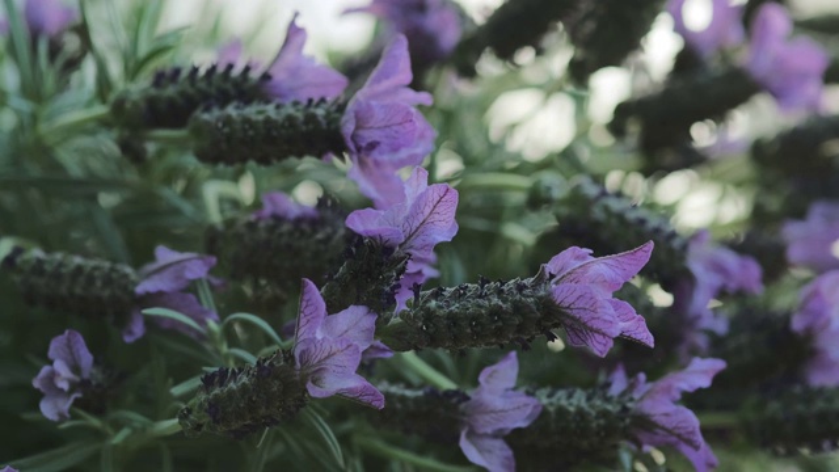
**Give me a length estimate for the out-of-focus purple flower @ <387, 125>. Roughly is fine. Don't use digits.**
three centimetres

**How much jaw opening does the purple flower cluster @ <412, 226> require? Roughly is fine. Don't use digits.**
two centimetres

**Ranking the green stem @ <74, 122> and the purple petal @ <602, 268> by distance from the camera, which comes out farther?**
the green stem

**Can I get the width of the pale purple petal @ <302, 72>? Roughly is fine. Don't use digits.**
one centimetre

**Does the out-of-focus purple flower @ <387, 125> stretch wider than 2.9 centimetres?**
no

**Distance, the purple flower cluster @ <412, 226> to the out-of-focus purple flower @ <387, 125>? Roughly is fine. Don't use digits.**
three centimetres

